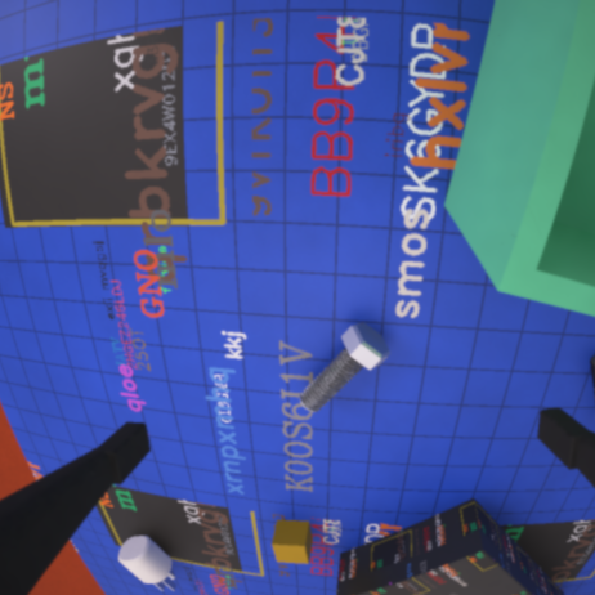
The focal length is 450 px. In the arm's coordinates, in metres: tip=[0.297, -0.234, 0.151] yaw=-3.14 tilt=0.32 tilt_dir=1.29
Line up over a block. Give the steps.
Block: at (292, 541)
Going straight down, the gripper lands at: (357, 300)
Gap right in the image ~ -0.039 m
Gap up in the image ~ -0.152 m
Image right, in the arm's axes = (cos(yaw), sin(yaw)) = (cos(-3.14), sin(-3.14)) = (-1.000, -0.002)
Image up, in the arm's axes = (-sin(yaw), cos(yaw)) = (0.002, -1.000)
Move = gap right * image right + gap up * image up = -0.039 * (-1.000, -0.002) + (-0.152) * (0.002, -1.000) = (0.039, 0.152) m
Goal = tip + move = (0.297, -0.234) + (0.039, 0.152) = (0.336, -0.082) m
Length of the move = sqrt(0.039**2 + 0.152**2) = 0.157 m
Lined up already (within 0.02 m)? 0.157 >= 0.02, so no
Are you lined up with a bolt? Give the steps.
Bolt: at (347, 365)
Going straight down, the gripper lands at: (357, 300)
Gap right in the image ~ -0.004 m
Gap up in the image ~ -0.024 m
Image right, in the arm's axes = (cos(yaw), sin(yaw)) = (cos(-3.14), sin(-3.14)) = (-1.000, -0.002)
Image up, in the arm's axes = (-sin(yaw), cos(yaw)) = (0.002, -1.000)
Move = gap right * image right + gap up * image up = -0.004 * (-1.000, -0.002) + (-0.024) * (0.002, -1.000) = (0.004, 0.024) m
Goal = tip + move = (0.297, -0.234) + (0.004, 0.024) = (0.301, -0.210) m
Length of the move = sqrt(0.004**2 + 0.024**2) = 0.024 m
Lined up (within 0.02 m)? 0.024 >= 0.02, so no
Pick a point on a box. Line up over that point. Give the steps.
Box: at (447, 572)
Going straight down, the gripper lands at: (357, 300)
Gap right in the image ~ 0.051 m
Gap up in the image ~ -0.148 m
Image right, in the arm's axes = (cos(yaw), sin(yaw)) = (cos(-3.14), sin(-3.14)) = (-1.000, -0.002)
Image up, in the arm's axes = (-sin(yaw), cos(yaw)) = (0.002, -1.000)
Move = gap right * image right + gap up * image up = 0.051 * (-1.000, -0.002) + (-0.148) * (0.002, -1.000) = (-0.051, 0.148) m
Goal = tip + move = (0.297, -0.234) + (-0.051, 0.148) = (0.246, -0.086) m
Length of the move = sqrt((-0.051)**2 + 0.148**2) = 0.157 m
Lined up already (within 0.02 m)? 0.157 >= 0.02, so no
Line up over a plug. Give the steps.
Plug: at (147, 562)
Going straight down, the gripper lands at: (357, 300)
Gap right in the image ~ -0.153 m
Gap up in the image ~ -0.200 m
Image right, in the arm's axes = (cos(yaw), sin(yaw)) = (cos(-3.14), sin(-3.14)) = (-1.000, -0.002)
Image up, in the arm's axes = (-sin(yaw), cos(yaw)) = (0.002, -1.000)
Move = gap right * image right + gap up * image up = -0.153 * (-1.000, -0.002) + (-0.200) * (0.002, -1.000) = (0.153, 0.200) m
Goal = tip + move = (0.297, -0.234) + (0.153, 0.200) = (0.450, -0.034) m
Length of the move = sqrt(0.153**2 + 0.200**2) = 0.252 m
Lined up already (within 0.02 m)? 0.252 >= 0.02, so no
